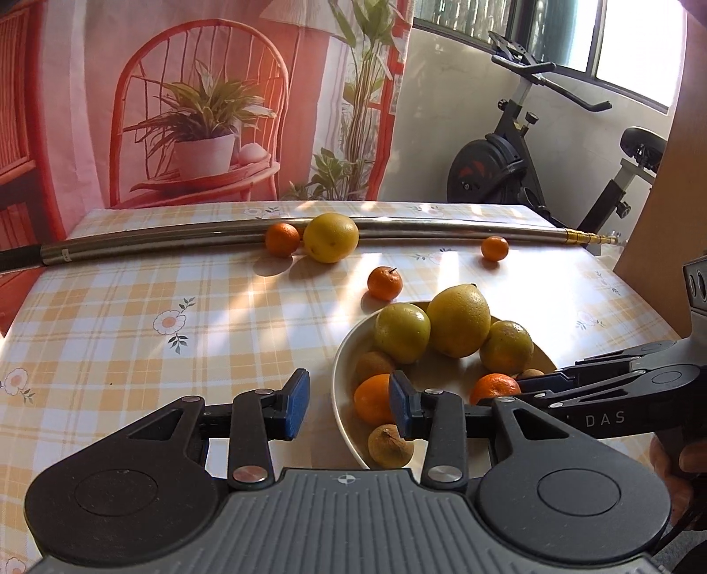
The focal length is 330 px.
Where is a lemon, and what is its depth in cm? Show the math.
Position in the image: (330, 238)
Endpoints: (302, 237), (358, 237)
Span in the image = 358 - 302 = 56 px
Actual span ≈ 5.9 cm
Depth = focal length * actual span / span in the image = 330 * 5.9 / 56 = 34.8 cm
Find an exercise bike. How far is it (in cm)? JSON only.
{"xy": [492, 170], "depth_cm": 121.7}
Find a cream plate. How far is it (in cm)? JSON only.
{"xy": [455, 375], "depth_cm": 25.3}
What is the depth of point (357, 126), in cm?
89.4
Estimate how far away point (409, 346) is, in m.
0.232
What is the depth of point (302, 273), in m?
0.344
